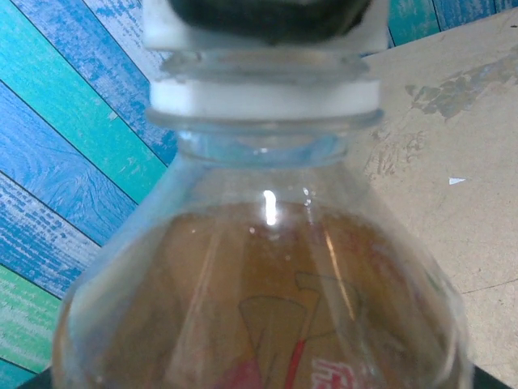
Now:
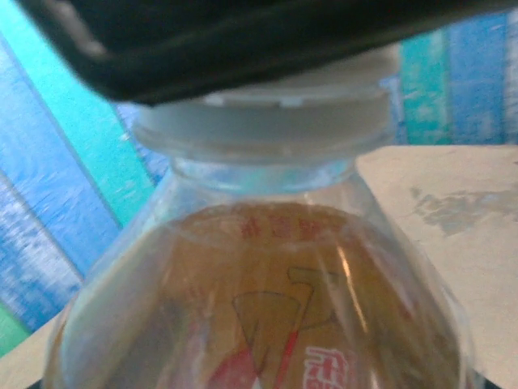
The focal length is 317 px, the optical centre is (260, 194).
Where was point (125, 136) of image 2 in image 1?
[113, 114]
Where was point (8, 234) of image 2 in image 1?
[36, 230]
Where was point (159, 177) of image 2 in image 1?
[158, 147]
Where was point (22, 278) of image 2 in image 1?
[61, 268]
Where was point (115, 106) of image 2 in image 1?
[95, 85]
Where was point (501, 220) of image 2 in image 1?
[501, 87]
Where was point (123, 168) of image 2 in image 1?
[121, 147]
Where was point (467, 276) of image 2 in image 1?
[473, 149]
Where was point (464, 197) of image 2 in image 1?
[460, 78]
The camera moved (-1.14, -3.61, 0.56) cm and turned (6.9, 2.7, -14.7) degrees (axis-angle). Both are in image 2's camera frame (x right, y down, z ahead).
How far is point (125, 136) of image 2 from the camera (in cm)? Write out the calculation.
Match in image 1: (113, 114)
Lens distortion: small
Without the rotation = (113, 114) rotated by (-6.9, -2.7, 14.7) degrees = (120, 116)
Shift in y = 116 − 136 = -20 px
Pixels from centre = 116 − 194 = -78 px
Depth = (focal length × move down − pixels from centre × move ahead) ÷ shift = (317 × (-3.61) − (-78) × 0.56) ÷ (-20) = (-1144.37 − (-43.68)) ÷ (-20) = -1100.69 ÷ (-20) = 55.0 cm
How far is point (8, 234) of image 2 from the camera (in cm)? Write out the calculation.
Match in image 1: (36, 230)
Lens distortion: small
Without the rotation = (36, 230) rotated by (-6.9, -2.7, 14.7) degrees = (4, 208)
Shift in y = 208 − 234 = -26 px
Pixels from centre = 208 − 194 = 14 px
Depth = (focal length × move down − pixels from centre × move ahead) ÷ shift = (317 × (-3.61) − 14 × 0.56) ÷ (-26) = (-1144.37 − 7.84) ÷ (-26) = -1152.21 ÷ (-26) = 44.3 cm
